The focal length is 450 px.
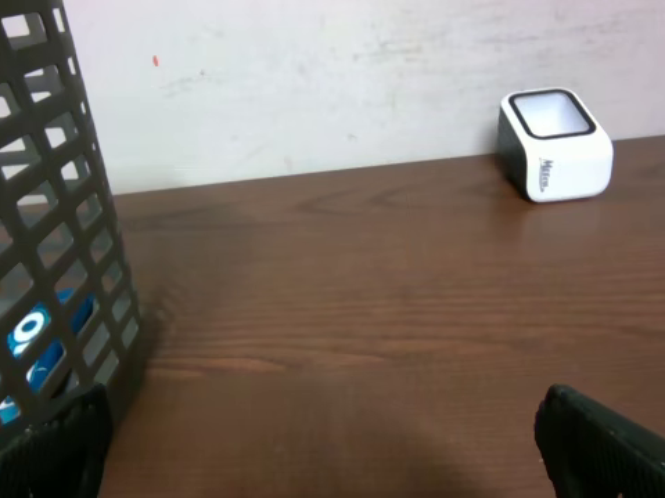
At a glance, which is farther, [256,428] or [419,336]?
[419,336]

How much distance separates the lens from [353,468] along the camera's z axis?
25.4 cm

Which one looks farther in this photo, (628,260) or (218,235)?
(218,235)

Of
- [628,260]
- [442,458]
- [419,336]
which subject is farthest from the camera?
[628,260]

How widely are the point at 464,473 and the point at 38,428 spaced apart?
0.231 meters

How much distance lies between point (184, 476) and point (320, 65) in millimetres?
467

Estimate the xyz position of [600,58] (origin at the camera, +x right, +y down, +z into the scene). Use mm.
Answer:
(320, -228, 542)

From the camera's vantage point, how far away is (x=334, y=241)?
0.459 m

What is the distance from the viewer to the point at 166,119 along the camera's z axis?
0.582 metres

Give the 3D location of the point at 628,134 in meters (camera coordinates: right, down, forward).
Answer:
(0.387, -0.150, 0.595)

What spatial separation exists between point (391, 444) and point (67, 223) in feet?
0.719

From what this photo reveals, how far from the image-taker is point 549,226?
0.443 m

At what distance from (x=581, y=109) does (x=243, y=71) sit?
389mm

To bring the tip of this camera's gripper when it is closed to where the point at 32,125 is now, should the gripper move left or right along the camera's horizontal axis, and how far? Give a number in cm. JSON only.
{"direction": "left", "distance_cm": 13.7}

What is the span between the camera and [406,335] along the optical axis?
33.9 cm

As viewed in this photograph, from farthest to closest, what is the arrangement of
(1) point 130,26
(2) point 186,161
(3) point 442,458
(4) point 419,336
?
1. (2) point 186,161
2. (1) point 130,26
3. (4) point 419,336
4. (3) point 442,458

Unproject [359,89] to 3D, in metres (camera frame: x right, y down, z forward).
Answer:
(0.033, -0.201, 0.566)

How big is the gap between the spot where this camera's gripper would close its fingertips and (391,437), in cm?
19.5

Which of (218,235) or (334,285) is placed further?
(218,235)

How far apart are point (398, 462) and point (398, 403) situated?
1.59 inches

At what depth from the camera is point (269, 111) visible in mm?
579

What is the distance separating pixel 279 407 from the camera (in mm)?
294

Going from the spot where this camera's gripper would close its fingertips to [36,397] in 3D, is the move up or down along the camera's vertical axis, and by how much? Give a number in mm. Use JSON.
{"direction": "down", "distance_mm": 37}

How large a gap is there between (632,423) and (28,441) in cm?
9.8

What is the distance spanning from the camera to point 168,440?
28.0 cm

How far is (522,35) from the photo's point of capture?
0.527 m

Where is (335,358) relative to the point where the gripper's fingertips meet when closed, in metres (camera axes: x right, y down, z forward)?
(0.006, 0.046, 0.230)
